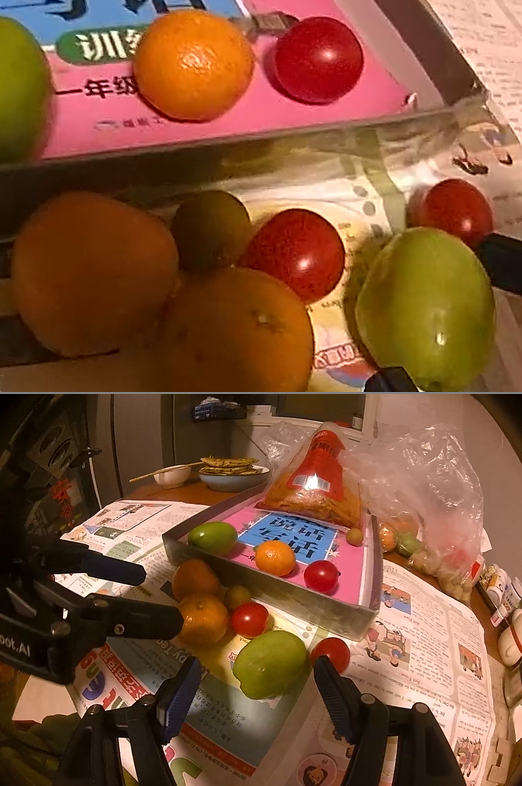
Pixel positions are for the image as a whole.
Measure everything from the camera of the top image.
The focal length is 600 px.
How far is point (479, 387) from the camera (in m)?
0.181
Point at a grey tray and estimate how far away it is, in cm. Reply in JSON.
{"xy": [121, 181], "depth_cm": 16.2}
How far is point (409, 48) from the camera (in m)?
0.234
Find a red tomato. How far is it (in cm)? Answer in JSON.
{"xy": [318, 60], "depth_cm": 20.0}
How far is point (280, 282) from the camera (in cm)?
15.1
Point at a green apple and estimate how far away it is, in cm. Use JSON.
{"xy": [426, 309], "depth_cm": 15.3}
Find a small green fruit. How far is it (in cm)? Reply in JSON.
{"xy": [210, 228], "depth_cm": 17.1}
